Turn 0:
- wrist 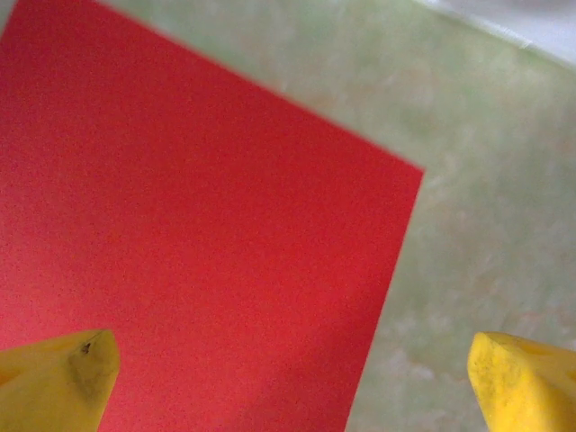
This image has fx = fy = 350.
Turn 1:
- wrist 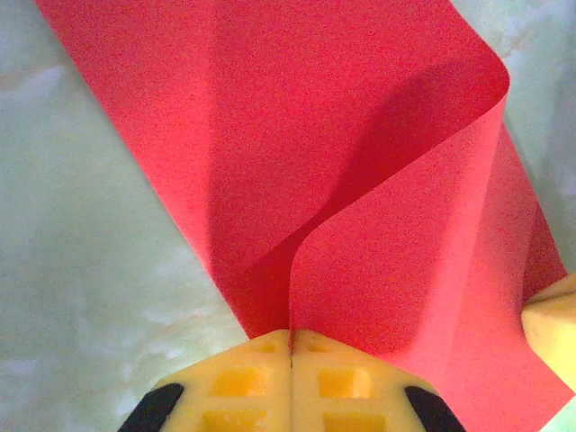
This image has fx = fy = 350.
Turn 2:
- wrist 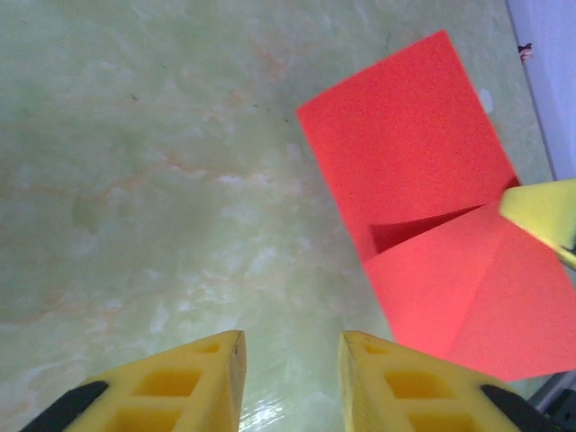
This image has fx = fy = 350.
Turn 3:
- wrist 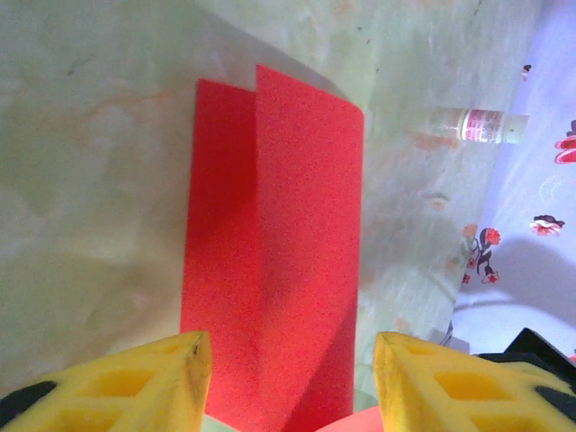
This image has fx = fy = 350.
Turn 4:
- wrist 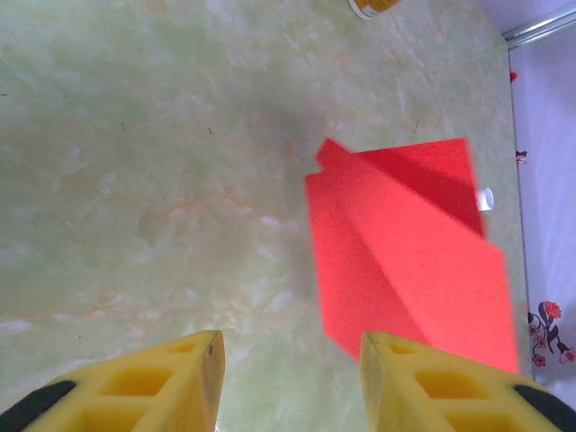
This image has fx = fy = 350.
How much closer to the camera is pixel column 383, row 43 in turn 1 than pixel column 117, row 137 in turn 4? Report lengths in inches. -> 3.5in
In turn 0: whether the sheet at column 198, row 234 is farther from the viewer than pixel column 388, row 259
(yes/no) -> no
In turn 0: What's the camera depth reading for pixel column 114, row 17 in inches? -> 5.4in
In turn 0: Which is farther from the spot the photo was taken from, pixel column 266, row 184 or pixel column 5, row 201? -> pixel column 266, row 184
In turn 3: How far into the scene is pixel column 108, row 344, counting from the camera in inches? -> 3.6in
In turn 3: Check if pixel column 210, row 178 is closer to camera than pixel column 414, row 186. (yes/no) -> yes
